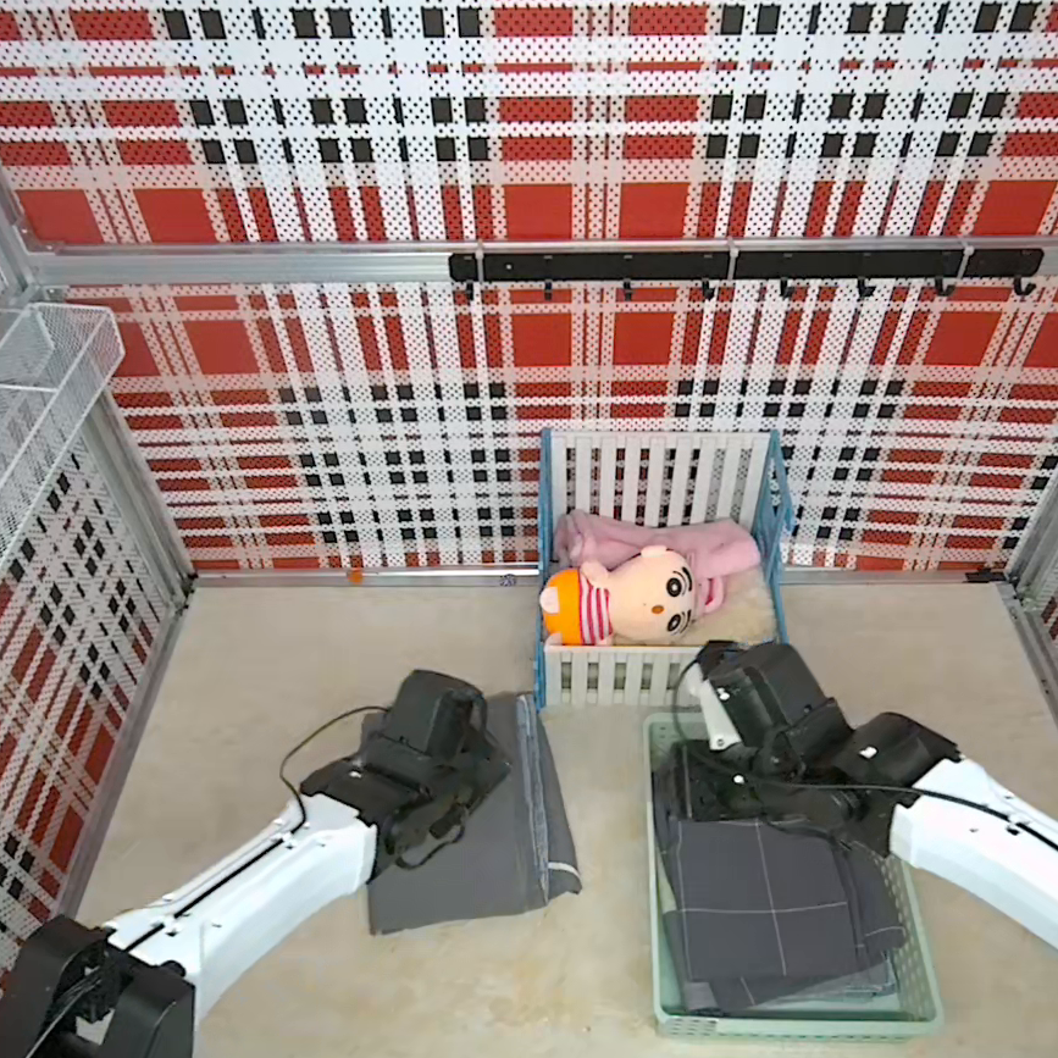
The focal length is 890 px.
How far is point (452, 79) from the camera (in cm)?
79.9
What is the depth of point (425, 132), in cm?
83.7
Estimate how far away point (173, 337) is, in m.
1.00
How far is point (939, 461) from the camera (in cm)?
115.3
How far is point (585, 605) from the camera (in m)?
1.01
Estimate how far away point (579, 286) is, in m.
0.96
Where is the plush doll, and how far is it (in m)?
(654, 594), 1.026 m
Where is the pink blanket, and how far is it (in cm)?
(581, 539), 107.9 cm
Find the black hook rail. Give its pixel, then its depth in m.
(705, 267), 0.893 m
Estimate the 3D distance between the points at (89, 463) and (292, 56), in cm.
52.5
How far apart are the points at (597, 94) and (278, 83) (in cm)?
28.7
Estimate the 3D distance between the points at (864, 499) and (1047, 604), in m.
0.30
